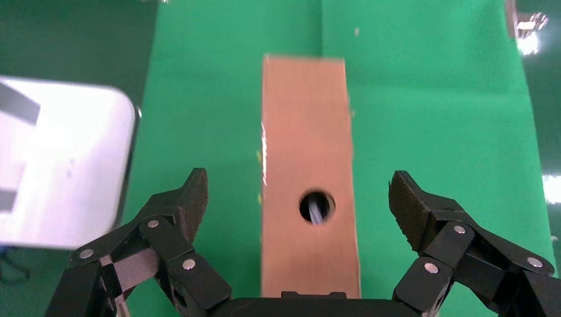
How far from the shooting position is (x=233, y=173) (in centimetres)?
40.8

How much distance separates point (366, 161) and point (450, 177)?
4.86 inches

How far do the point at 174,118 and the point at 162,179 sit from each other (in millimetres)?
93

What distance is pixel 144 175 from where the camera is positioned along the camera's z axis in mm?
411

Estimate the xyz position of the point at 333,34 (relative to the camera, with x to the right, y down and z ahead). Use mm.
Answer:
(83, -207, 467)

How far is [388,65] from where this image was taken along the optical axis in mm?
454

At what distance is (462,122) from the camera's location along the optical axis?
432 millimetres

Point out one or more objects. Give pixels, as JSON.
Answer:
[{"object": "box", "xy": [308, 177]}]

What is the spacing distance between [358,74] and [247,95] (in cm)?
17.6

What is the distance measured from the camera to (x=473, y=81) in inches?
17.58

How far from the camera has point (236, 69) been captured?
0.451 metres

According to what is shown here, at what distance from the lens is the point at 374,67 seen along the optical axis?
0.453 meters

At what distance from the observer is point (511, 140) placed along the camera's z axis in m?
0.425

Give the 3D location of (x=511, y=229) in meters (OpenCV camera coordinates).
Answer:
(0.317, 0.094, 0.397)

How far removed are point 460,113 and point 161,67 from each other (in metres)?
0.469
